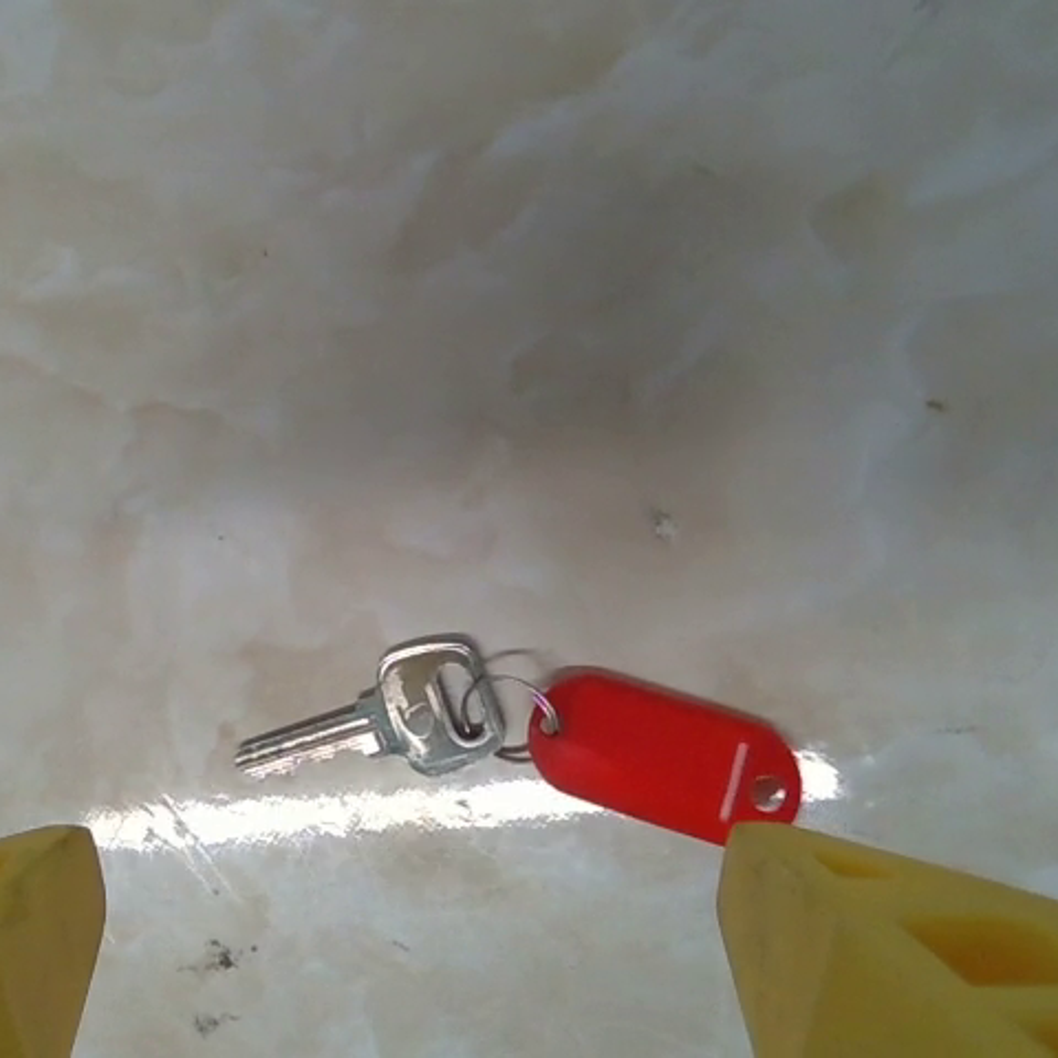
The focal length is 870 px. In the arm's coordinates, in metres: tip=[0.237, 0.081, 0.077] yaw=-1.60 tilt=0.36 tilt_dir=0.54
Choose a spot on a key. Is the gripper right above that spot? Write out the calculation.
Key: pixel (417, 717)
Going straight down, the gripper lands at: (480, 674)
Gap right in the picture ≈ -0.012 m
Gap up in the picture ≈ -0.009 m
Picture right, in the arm's axes = (cos(yaw), sin(yaw)) = (cos(-1.60), sin(-1.60)) = (-0.029, -1.000)
Picture up, in the arm's axes = (-sin(yaw), cos(yaw)) = (1.000, -0.029)
Move = gap right × picture right + gap up × picture up = -0.012 × (-0.029, -1.000) + (-0.009) × (1.000, -0.029) = (-0.009, 0.012) m
Target = tip + move = (0.237, 0.081) + (-0.009, 0.012) = (0.228, 0.093) m
Distance to move = √((-0.009)² + 0.012²) = 0.015 m
Lined up (within 0.02 m)? 0.015 < 0.02, so yes
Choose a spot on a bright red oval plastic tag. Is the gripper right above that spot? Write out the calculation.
Bright red oval plastic tag: pixel (666, 759)
Going straight down, the gripper lands at: (480, 674)
Gap right in the picture ≈ 0.033 m
Gap up in the picture ≈ -0.012 m
Picture right, in the arm's axes = (cos(yaw), sin(yaw)) = (cos(-1.60), sin(-1.60)) = (-0.029, -1.000)
Picture up, in the arm's axes = (-sin(yaw), cos(yaw)) = (1.000, -0.029)
Move = gap right × picture right + gap up × picture up = 0.033 × (-0.029, -1.000) + (-0.012) × (1.000, -0.029) = (-0.013, -0.033) m
Target = tip + move = (0.237, 0.081) + (-0.013, -0.033) = (0.224, 0.048) m
Distance to move = √((-0.013)² + (-0.033)²) = 0.035 m
Lined up (within 0.02 m)? 0.035 ≥ 0.02, so no
